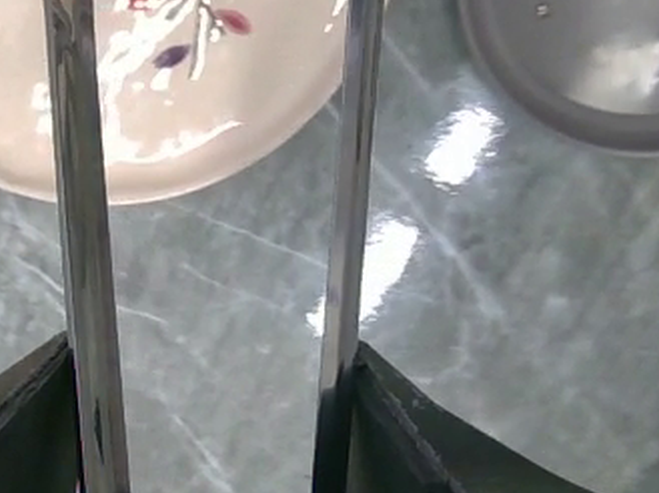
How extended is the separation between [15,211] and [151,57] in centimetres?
8.1

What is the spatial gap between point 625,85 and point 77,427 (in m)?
0.22

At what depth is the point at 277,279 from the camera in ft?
0.98

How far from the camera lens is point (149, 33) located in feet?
0.85

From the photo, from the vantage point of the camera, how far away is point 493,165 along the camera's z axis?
0.29 m

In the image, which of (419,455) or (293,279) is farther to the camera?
(293,279)

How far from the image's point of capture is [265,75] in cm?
26.6

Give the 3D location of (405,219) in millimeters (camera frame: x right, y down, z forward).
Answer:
(27, -10, 292)

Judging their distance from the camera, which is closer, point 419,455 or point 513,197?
point 419,455

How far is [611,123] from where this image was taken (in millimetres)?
270

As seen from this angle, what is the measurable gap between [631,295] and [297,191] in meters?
0.13

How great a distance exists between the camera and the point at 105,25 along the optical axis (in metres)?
0.26

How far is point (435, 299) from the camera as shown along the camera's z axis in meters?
0.30

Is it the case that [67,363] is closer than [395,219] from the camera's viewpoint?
Yes

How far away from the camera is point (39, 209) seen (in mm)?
287

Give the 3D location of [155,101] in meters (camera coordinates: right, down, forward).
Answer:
(-0.060, -0.050, 0.267)

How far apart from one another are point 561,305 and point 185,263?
0.14m

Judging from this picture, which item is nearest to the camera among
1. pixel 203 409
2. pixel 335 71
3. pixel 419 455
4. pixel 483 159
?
pixel 419 455

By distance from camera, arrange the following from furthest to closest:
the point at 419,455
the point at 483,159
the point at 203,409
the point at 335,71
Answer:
the point at 203,409
the point at 483,159
the point at 335,71
the point at 419,455

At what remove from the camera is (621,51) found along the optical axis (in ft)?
0.87

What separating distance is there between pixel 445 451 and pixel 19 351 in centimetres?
25.5

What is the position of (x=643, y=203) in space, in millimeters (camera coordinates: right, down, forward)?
(112, -15, 293)

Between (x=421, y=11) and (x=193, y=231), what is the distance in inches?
4.41
